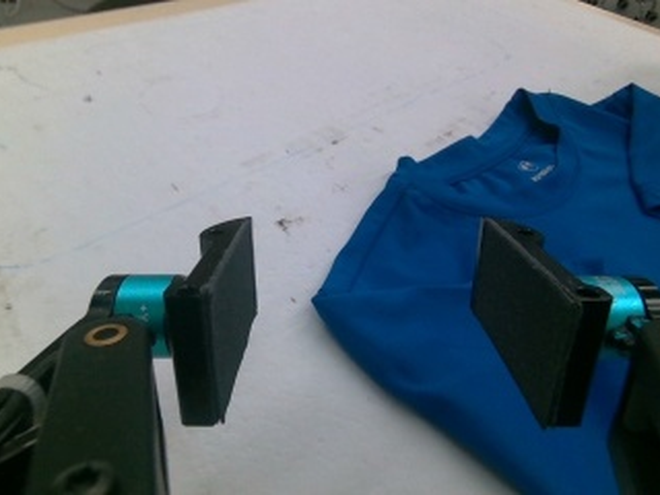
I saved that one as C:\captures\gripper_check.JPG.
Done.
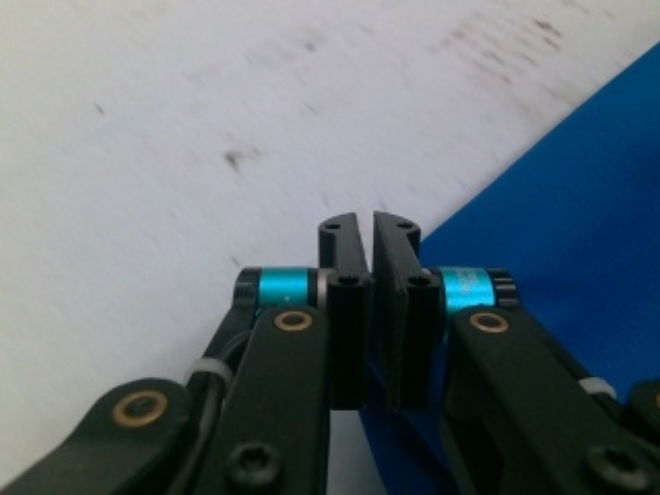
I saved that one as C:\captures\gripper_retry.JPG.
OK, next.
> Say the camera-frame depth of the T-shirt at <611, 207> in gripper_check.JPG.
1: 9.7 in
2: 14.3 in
1
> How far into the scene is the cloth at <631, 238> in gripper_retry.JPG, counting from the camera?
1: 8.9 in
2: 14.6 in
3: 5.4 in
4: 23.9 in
3
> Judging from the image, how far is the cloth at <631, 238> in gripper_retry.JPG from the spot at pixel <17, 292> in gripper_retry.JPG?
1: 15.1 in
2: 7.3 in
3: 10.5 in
2
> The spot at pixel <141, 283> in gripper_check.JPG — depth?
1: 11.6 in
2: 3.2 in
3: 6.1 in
2
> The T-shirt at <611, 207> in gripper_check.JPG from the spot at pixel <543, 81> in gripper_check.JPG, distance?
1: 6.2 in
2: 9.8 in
1
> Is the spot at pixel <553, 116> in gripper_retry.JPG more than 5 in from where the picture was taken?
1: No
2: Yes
2
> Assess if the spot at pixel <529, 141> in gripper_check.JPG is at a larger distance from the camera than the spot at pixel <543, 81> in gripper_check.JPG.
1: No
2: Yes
1
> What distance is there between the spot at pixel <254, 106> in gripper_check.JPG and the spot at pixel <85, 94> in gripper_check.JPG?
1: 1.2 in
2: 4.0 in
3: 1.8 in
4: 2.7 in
2
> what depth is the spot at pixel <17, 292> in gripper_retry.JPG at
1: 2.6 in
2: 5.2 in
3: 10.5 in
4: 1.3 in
2
